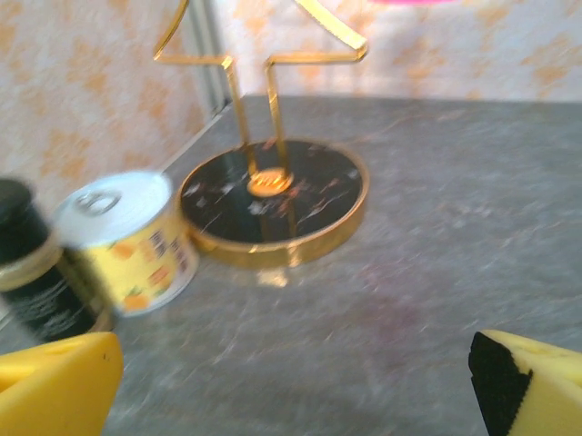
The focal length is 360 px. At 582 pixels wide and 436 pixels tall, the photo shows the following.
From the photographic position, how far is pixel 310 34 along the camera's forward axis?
1.525 ft

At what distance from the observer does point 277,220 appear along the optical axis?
0.840ft

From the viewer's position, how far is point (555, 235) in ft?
0.79

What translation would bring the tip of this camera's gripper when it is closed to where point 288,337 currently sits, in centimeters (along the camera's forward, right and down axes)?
(11.1, 0.0, 3.3)

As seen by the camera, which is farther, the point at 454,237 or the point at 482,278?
the point at 454,237

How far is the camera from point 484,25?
395 mm

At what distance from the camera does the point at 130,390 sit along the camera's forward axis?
0.19m

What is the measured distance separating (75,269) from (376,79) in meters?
0.42

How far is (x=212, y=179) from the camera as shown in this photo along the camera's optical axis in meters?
0.31

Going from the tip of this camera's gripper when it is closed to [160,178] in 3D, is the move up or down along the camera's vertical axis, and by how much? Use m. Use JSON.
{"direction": "up", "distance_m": 0.061}

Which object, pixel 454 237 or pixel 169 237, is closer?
pixel 169 237

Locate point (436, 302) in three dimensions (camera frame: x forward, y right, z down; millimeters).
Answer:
(212, 90, 50)

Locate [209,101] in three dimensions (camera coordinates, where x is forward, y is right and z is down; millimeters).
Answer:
(538, -116, -178)

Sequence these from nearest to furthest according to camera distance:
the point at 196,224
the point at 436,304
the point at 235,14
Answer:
the point at 436,304 → the point at 196,224 → the point at 235,14

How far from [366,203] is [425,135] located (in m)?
0.13

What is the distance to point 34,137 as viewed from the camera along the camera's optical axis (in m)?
0.32

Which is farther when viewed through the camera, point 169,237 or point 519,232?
point 519,232

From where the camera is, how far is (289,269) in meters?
0.24

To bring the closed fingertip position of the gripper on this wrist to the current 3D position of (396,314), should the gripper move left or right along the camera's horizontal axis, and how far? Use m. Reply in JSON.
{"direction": "right", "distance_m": 0.063}

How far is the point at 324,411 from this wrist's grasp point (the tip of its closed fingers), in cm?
9.9

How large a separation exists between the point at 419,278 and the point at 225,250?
5.07 inches

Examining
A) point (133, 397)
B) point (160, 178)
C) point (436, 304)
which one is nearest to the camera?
point (133, 397)

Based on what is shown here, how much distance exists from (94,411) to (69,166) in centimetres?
33.1

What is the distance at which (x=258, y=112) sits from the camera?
1.514 ft

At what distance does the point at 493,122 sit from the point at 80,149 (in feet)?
1.41

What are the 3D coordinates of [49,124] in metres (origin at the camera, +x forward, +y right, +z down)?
(0.328, -0.219, -0.087)

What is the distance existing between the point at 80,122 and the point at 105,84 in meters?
0.05
